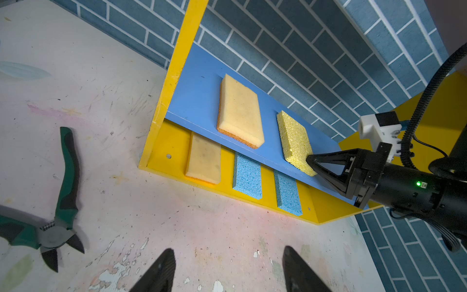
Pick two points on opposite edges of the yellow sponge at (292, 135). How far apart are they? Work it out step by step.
Real size ≈ 12.2 cm
Opposite edges: (286, 113), (303, 171)
Apparent size = √((303 − 286)² + (171 − 113)²) = 60 px
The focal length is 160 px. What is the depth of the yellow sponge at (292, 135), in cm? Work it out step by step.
Depth = focal length × real size ÷ apparent size = 160 × 12.2 ÷ 60 = 32.5 cm
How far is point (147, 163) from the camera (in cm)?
27.8
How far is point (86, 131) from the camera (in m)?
0.274
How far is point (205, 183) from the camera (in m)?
0.332
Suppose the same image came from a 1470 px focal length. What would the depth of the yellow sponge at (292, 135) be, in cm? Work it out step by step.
Depth = focal length × real size ÷ apparent size = 1470 × 12.2 ÷ 60 = 298.9 cm
